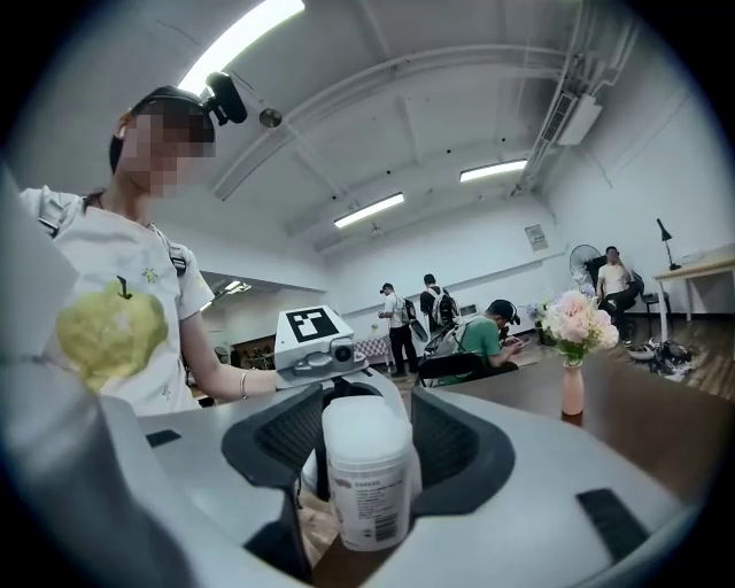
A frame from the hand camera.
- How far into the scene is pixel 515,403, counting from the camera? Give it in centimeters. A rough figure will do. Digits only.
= 39
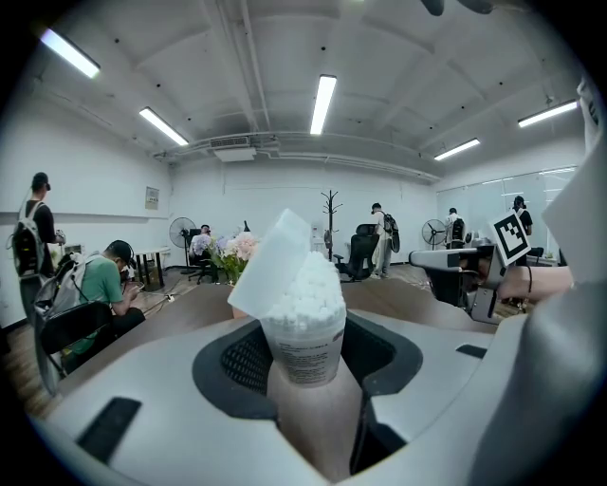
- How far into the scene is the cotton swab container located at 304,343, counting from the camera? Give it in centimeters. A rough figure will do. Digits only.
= 7
